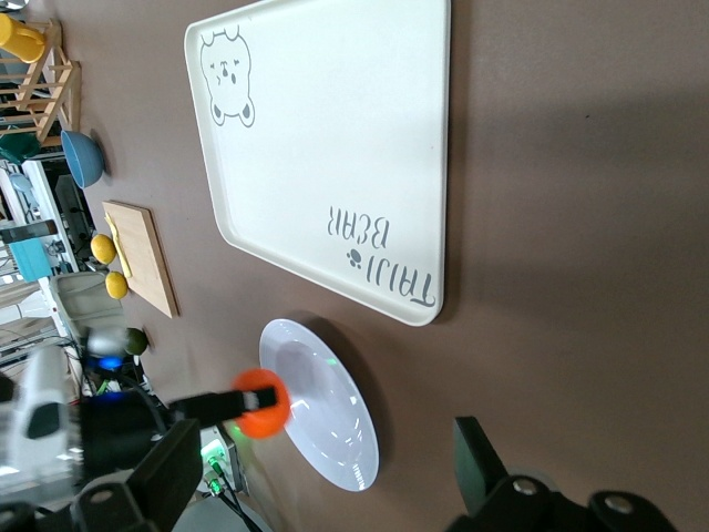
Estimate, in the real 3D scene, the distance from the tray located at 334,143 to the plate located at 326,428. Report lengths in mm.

354 millimeters.

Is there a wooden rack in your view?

Yes, there is.

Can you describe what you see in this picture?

A brown tabletop seen sideways holds a white tray with a bear drawing, a shiny white dish, a wooden board, yellow fruit and a blue bowl, with parts of robot equipment and a round orange object nearby.

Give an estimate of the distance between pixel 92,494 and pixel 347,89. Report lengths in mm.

322 millimeters.

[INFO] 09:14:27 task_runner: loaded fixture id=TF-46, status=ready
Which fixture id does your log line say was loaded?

The loaded fixture id is TF-46.

